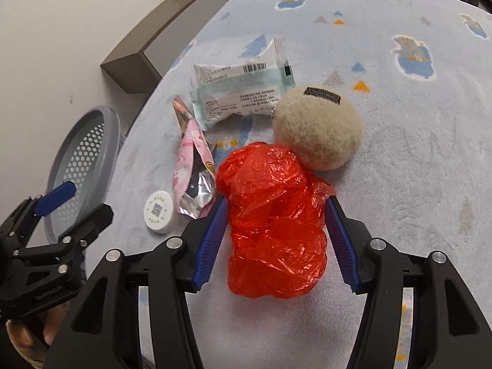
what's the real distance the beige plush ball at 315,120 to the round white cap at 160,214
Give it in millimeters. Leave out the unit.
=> 151
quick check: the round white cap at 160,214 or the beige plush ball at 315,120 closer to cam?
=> beige plush ball
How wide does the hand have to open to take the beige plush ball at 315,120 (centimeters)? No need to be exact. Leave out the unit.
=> 6
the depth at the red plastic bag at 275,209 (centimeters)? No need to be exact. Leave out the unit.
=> 11
